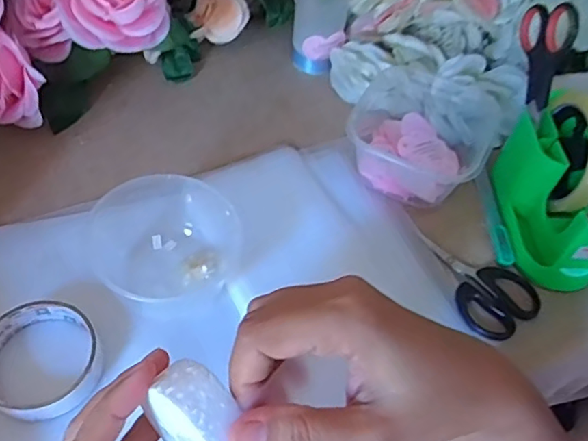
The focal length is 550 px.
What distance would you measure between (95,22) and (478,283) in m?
0.372

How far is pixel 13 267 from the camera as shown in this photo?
1.394 ft

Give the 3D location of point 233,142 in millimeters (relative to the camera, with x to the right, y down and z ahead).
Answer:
(-59, -73, 531)

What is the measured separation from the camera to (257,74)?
1.982 feet

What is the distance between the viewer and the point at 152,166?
1.663 feet

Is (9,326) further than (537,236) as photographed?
No

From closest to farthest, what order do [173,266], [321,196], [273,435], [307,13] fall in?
[273,435], [173,266], [321,196], [307,13]

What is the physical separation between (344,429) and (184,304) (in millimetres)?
237

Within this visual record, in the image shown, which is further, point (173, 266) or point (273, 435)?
point (173, 266)

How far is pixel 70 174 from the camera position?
502 mm

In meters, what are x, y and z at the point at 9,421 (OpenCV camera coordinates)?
(-0.197, 0.139, 0.359)

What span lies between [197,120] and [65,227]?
168 mm

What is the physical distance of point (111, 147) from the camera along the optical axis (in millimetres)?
522

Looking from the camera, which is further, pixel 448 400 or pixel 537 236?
pixel 537 236

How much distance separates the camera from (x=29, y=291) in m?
0.415

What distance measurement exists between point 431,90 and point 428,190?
4.08 inches

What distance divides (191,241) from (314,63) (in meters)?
0.258

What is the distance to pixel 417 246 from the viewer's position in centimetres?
47.7

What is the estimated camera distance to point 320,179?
0.510 m

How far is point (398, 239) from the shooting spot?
47.8 cm

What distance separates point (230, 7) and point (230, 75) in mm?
66

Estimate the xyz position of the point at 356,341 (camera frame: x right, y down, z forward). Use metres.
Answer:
(0.024, 0.047, 0.210)

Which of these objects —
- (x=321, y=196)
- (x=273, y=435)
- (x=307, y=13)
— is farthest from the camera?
(x=307, y=13)
